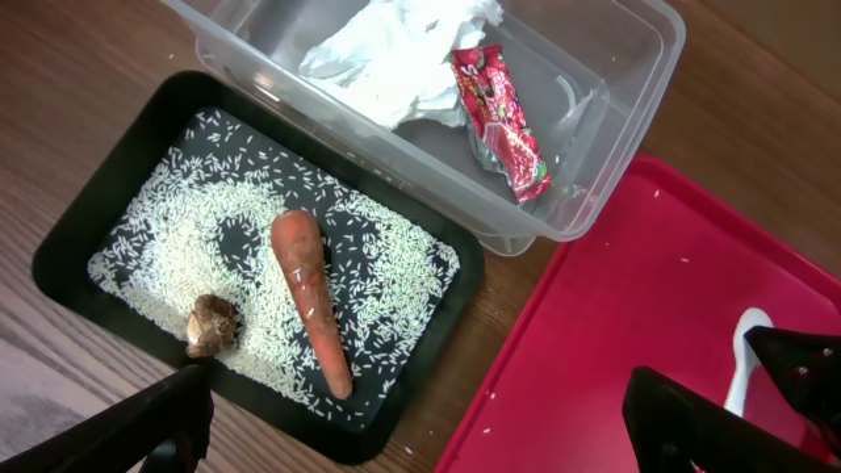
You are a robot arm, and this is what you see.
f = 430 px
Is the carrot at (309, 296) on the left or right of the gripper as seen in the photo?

left

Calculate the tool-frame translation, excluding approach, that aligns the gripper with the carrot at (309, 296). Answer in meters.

0.081 m left; 0.103 m down

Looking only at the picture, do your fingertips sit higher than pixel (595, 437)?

yes

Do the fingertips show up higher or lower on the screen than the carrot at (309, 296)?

lower

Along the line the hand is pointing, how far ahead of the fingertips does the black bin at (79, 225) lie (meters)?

0.199 m

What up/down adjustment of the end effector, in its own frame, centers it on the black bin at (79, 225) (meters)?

0.051 m down

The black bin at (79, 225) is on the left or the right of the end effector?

left

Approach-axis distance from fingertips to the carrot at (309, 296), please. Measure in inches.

7.4 in

